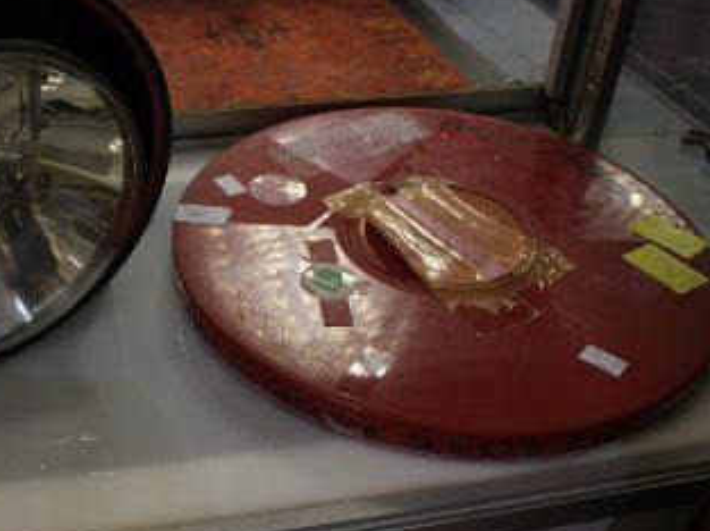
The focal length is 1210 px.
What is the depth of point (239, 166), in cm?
86.3
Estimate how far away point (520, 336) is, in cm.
72.0
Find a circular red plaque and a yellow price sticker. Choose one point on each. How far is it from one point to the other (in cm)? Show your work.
Circular red plaque: pixel (400, 327), depth ~ 72.6 cm
Yellow price sticker: pixel (665, 268), depth ~ 77.3 cm
Gap in the image plane ~ 18.0 cm
Depth gap = 77.3 - 72.6 = 4.7 cm
Distance = sqrt(gap in the image plane**2 + depth gap**2) = sqrt(18.0**2 + 4.7**2) = 18.6 cm
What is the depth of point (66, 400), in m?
0.73
